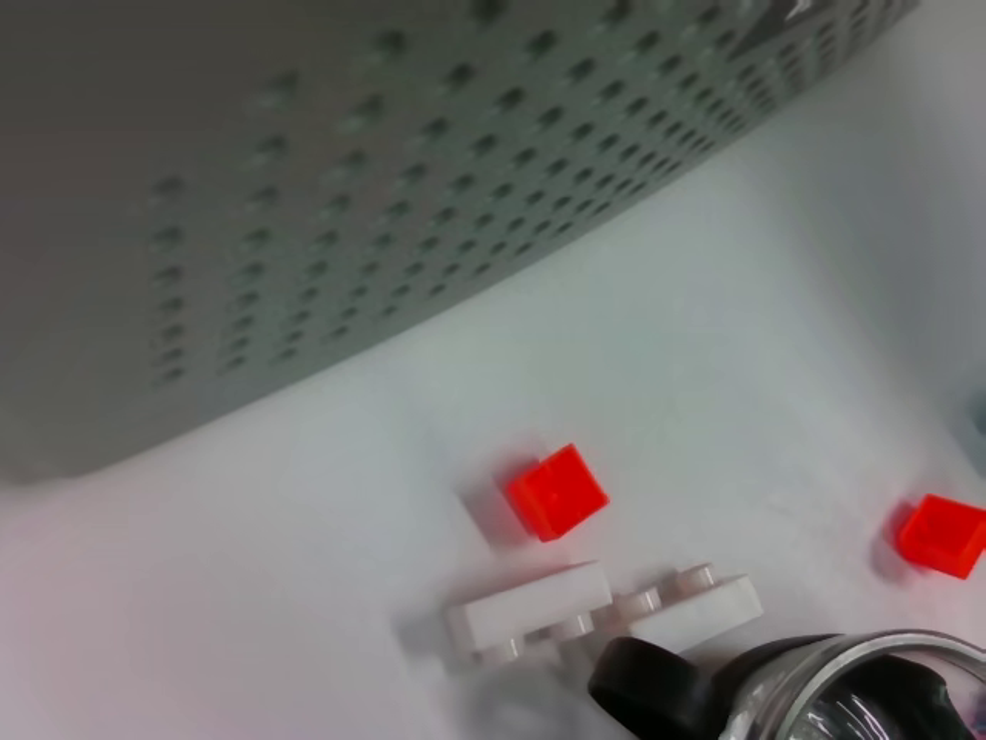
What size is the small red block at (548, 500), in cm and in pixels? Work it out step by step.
Actual size ~ 1.9 cm
Opposite edges: (520, 519), (591, 472)
Size in pixels = sqrt((591 - 520)**2 + (519 - 472)**2) = 85 px
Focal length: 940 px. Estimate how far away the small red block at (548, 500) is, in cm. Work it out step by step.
Distance from the camera = focal length * actual size / size in pixels = 940 * 1.9 / 85 = 21.0 cm
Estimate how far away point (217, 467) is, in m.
0.196
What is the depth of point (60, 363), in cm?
11.1
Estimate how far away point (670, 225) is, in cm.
24.4
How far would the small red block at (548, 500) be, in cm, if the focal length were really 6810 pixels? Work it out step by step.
Distance from the camera = focal length * actual size / size in pixels = 6810 * 1.9 / 85 = 152.2 cm
